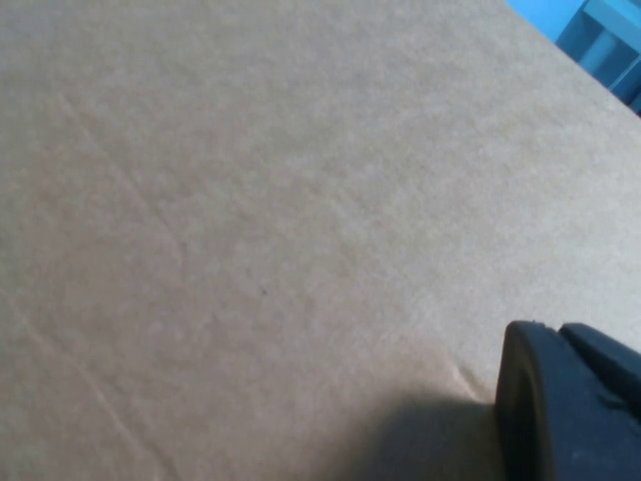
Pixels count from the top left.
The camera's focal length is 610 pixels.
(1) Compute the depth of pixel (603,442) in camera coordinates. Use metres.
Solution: 0.079
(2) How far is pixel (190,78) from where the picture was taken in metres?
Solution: 0.224
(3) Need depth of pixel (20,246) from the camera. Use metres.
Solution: 0.164
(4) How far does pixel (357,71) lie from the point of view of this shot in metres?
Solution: 0.257
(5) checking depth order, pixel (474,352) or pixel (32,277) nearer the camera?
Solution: pixel (32,277)
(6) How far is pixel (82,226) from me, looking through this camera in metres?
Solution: 0.173
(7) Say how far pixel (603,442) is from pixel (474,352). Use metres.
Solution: 0.108
